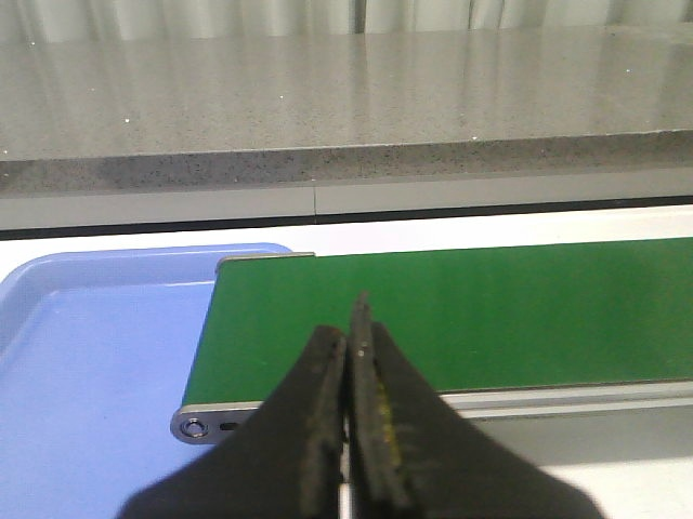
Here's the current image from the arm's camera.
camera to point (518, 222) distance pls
About 24.1 inches.
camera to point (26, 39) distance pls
About 38.9 inches.
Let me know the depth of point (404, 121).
About 24.4 inches.
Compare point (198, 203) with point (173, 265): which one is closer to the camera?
Point (173, 265).
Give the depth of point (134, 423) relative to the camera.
About 14.6 inches.
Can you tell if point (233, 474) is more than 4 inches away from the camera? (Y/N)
N.
